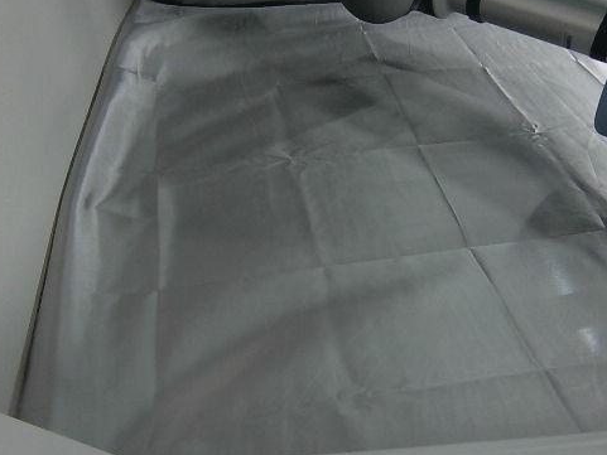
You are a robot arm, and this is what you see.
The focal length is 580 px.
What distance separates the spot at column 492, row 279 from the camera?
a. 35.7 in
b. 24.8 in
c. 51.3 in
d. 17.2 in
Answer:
b
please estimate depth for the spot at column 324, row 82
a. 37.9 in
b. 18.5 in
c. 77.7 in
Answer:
a
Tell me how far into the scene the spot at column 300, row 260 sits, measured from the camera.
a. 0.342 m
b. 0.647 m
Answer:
b
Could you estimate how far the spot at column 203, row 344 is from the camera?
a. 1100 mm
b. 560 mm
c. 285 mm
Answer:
b
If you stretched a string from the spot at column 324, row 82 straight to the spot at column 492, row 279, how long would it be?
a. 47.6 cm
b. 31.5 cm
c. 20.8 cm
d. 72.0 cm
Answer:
a
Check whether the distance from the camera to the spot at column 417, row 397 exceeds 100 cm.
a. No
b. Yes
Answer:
a
